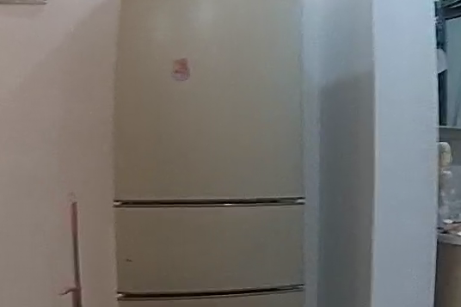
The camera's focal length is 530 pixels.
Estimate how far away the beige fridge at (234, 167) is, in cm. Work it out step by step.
True size ≈ 51.1 cm
Endpoints: (114, 167), (302, 167)
Apparent size = 302 - 114 = 188 px
Depth = focal length * true size / apparent size = 530 * 51.1 / 188 = 144.1 cm
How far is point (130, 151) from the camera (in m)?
1.338
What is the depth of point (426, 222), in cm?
167.4
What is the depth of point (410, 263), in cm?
165.6
